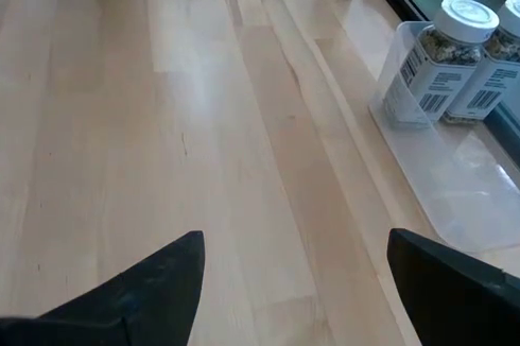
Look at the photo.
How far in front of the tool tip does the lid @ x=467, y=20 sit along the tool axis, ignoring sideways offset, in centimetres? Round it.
About 18 cm.
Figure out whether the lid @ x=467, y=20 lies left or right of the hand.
Pretty sure it's right.
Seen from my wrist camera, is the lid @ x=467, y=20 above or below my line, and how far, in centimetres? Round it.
Estimate: 9 cm up.
